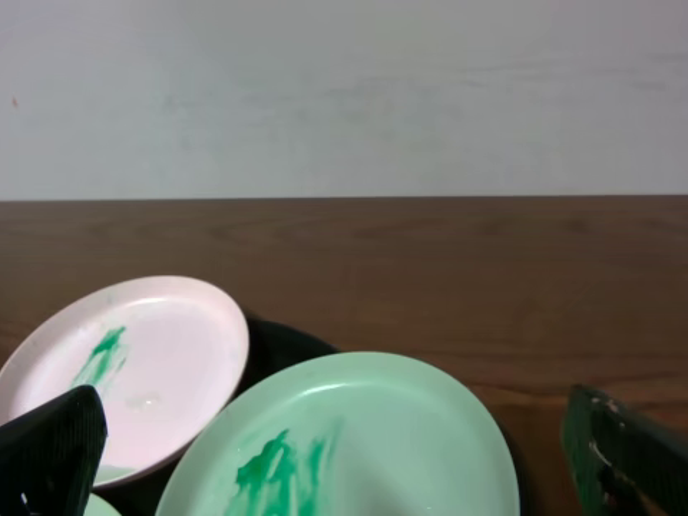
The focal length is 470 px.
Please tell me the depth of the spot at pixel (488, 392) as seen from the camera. The camera's distance to the spot at pixel (488, 392) comes out to 12.7 in.
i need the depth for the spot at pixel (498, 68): In this image, the depth of the spot at pixel (498, 68) is roughly 19.6 in.
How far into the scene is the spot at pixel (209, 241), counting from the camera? The camera is separated from the spot at pixel (209, 241) by 21.9 in.
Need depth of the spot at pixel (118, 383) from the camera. The spot at pixel (118, 383) is at a depth of 13.2 in.
